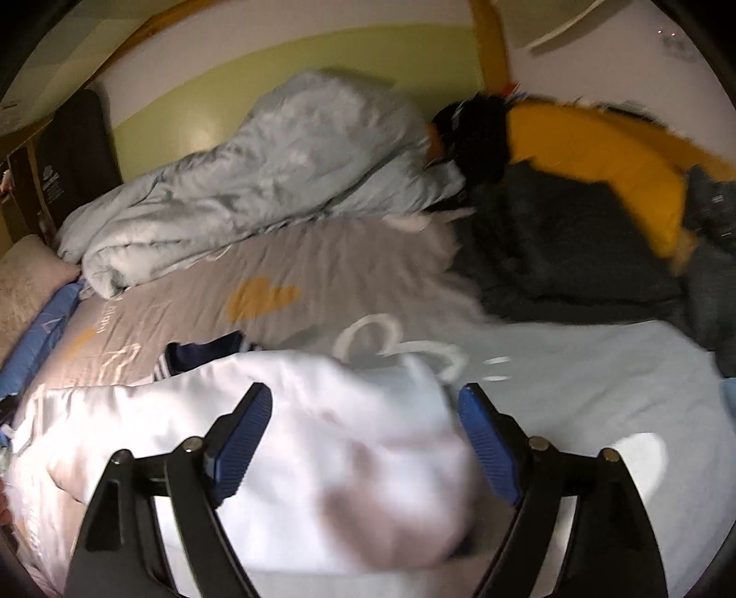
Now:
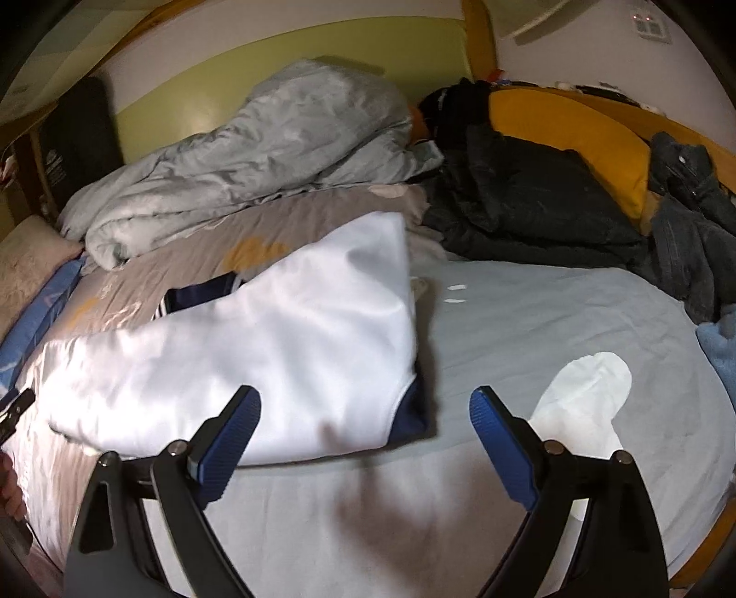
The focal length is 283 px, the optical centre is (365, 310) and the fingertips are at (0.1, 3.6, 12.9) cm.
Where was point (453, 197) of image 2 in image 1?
[495, 252]
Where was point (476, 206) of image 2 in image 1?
[520, 264]
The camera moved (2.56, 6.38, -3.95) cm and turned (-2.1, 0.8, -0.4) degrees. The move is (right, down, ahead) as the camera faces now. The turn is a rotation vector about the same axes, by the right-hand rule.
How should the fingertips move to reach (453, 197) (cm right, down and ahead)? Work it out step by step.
Same point in image 1: (495, 252)
Lens distortion: too large to triangulate
Depth by eye: about 30.7 cm
Right of the camera: about 10.5 cm
Down from the camera: about -13.6 cm
Offset = (right, down, depth) - fingertips = (10.5, -13.6, 30.7) - (0.1, 3.6, 12.9) = (10.4, -17.2, 17.8) cm
Between the fingers? no
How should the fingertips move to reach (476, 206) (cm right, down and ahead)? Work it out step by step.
Same point in image 1: (520, 264)
Lens distortion: too large to triangulate
Depth by eye: about 28.3 cm
Right of the camera: about 12.4 cm
Down from the camera: about -11.6 cm
Offset = (right, down, depth) - fingertips = (12.4, -11.6, 28.3) - (0.1, 3.6, 12.9) = (12.3, -15.2, 15.4) cm
Between the fingers? no
